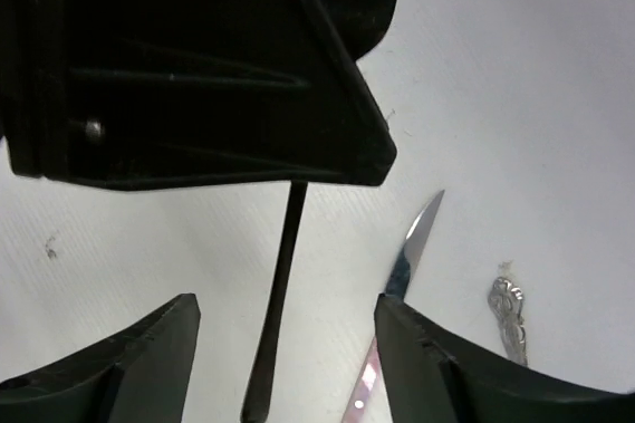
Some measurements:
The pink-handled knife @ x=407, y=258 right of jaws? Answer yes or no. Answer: yes
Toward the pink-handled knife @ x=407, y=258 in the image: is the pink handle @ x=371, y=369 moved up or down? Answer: up
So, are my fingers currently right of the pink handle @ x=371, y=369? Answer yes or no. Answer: no
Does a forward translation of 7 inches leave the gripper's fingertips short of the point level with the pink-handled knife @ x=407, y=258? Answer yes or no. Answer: no
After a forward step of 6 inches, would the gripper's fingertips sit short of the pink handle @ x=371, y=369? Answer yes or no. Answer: no
